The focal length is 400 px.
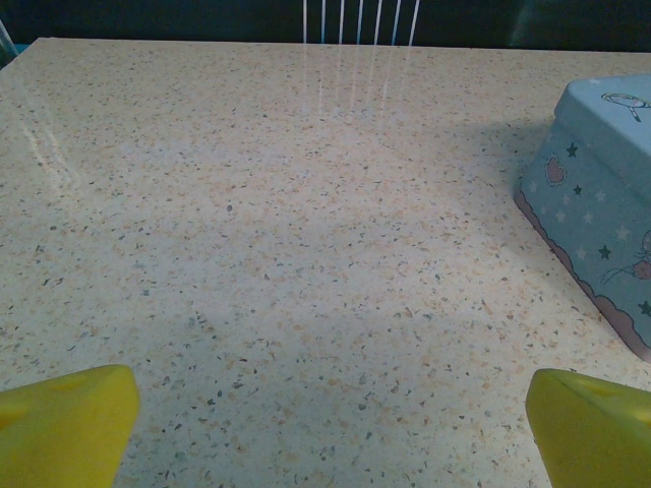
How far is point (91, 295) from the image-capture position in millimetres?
196

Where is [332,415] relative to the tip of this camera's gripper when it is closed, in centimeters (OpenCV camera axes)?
(0.1, 3.6, 6.8)

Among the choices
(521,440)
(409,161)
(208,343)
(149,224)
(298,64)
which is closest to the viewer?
(521,440)

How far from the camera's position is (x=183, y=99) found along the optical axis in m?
0.325

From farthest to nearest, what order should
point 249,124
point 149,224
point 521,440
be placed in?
point 249,124 > point 149,224 > point 521,440

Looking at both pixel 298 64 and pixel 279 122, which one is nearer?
pixel 279 122

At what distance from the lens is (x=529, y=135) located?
0.307 m

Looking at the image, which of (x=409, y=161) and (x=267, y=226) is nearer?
(x=267, y=226)

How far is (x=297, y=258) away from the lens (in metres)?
0.216

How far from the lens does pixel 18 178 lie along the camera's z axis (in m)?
0.253

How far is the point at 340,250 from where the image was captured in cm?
22.1

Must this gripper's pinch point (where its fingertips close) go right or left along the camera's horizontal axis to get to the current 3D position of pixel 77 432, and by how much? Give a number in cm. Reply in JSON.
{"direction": "left", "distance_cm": 4.8}

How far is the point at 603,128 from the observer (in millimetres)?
183

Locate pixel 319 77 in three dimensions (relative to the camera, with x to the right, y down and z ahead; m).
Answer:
(-0.005, -0.150, 0.358)

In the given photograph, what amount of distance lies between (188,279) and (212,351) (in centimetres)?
4.5

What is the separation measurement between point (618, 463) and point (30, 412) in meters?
0.102

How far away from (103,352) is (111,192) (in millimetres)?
112

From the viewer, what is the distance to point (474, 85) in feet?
1.179

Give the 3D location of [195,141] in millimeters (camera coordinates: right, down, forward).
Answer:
(-94, -73, 285)

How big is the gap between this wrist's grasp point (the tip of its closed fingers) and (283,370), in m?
0.085

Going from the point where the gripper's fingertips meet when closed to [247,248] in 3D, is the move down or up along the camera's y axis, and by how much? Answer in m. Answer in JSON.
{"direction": "up", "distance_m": 0.031}

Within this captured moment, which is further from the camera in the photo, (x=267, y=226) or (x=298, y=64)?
(x=298, y=64)

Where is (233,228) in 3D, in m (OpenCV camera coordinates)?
(-0.053, -0.009, 0.229)

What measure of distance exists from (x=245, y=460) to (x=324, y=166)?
0.605 ft

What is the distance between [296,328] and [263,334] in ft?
0.051

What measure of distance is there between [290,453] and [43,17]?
1.564ft

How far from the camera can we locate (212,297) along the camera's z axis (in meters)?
0.197
